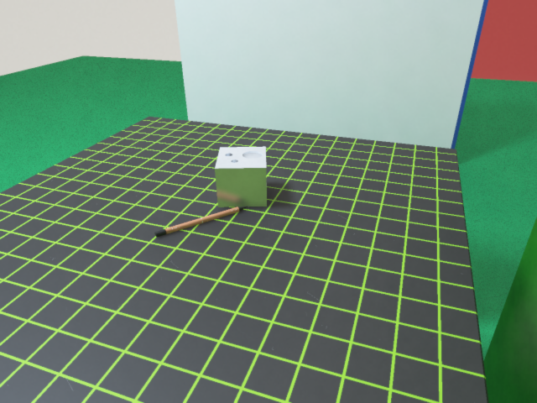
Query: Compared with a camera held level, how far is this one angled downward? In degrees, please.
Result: 29 deg.
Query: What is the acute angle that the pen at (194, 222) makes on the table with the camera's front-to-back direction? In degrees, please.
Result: 59 deg.
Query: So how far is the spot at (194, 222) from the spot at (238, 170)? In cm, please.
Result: 9.9cm.
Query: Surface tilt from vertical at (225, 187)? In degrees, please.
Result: 0 deg.
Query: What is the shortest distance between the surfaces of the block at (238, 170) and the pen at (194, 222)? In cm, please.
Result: 0.5cm.
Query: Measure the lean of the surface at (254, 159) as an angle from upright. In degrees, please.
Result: 85 deg.
